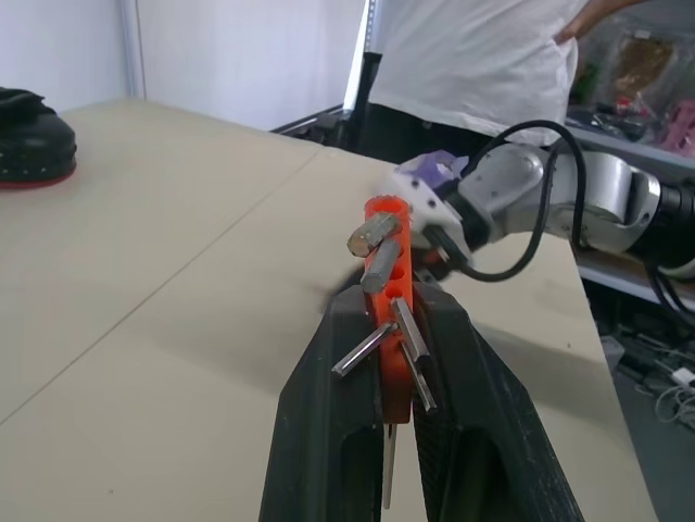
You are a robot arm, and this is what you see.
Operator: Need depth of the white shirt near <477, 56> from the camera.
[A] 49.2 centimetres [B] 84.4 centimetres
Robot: B
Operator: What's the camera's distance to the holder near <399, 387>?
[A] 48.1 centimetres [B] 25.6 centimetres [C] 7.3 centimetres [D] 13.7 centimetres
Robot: C
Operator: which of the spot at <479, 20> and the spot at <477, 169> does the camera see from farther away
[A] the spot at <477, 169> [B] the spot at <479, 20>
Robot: B
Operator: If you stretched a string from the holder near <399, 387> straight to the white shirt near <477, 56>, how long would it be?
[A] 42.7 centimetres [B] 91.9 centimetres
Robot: B
